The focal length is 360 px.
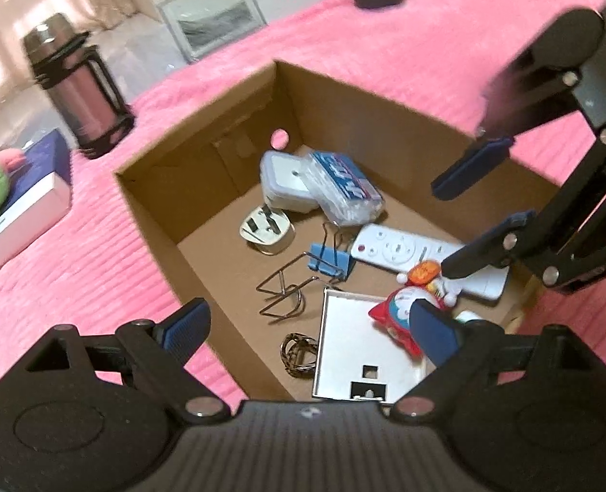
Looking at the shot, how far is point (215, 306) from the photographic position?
1.089 ft

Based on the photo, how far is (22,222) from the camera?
0.486 meters

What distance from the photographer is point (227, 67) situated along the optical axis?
62.1cm

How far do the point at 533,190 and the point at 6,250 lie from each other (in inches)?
29.53

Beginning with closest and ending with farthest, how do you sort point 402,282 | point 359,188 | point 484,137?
point 484,137 < point 402,282 < point 359,188

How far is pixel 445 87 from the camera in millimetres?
448

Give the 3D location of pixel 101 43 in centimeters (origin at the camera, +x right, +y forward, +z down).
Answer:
(-97.7, 131.5, -93.7)

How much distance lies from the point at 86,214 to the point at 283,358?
418mm

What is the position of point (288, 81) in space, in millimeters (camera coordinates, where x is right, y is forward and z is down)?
(-17, 360, -178)

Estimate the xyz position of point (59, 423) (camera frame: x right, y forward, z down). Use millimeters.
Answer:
(-46, 51, 35)

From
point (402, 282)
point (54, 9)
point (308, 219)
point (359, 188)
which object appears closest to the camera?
point (402, 282)

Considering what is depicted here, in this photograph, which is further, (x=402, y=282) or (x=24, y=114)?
(x=24, y=114)

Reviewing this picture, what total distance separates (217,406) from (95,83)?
2.219ft

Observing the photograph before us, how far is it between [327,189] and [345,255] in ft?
0.209

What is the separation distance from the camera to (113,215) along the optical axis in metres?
0.484

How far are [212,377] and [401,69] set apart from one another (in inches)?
19.33

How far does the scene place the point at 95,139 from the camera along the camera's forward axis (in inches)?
23.18

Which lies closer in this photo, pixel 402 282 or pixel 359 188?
pixel 402 282

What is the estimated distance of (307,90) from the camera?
1.131ft

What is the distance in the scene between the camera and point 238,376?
0.185m

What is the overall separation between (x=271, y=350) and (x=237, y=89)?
260 mm

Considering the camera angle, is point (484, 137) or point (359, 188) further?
point (359, 188)

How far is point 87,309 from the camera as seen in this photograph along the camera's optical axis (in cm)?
39.3
